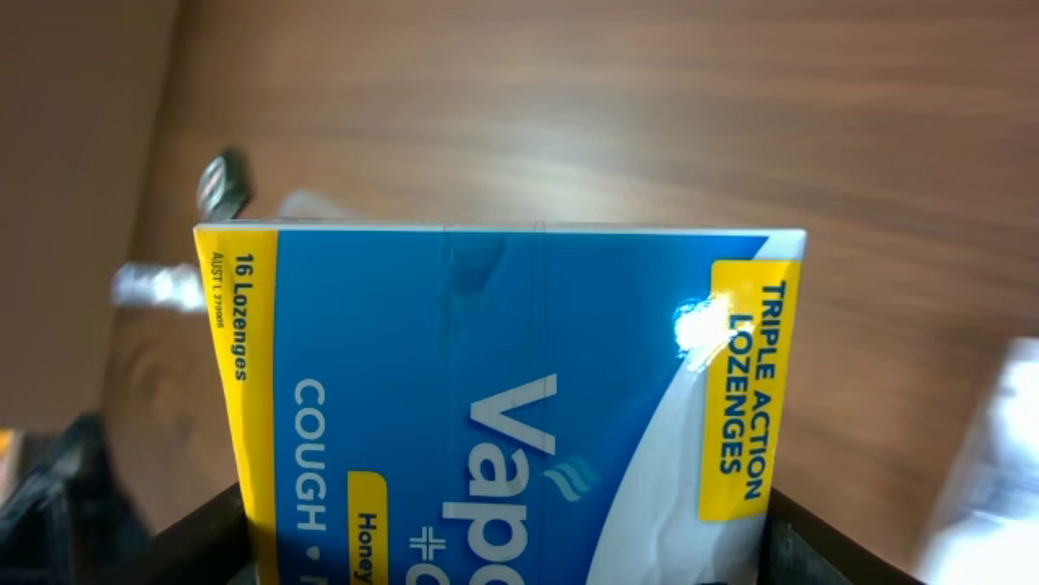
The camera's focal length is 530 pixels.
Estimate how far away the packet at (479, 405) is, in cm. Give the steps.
True size ~ 7.3 cm
Edge pixels: (227, 402), (779, 410)
Apparent size = sqrt((779 - 227)**2 + (410 - 402)**2) = 552 px
Depth = focal length * true size / apparent size = 530 * 7.3 / 552 = 7.0 cm
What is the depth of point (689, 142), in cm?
29.4
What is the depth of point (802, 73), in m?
0.26
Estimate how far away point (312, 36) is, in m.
0.53
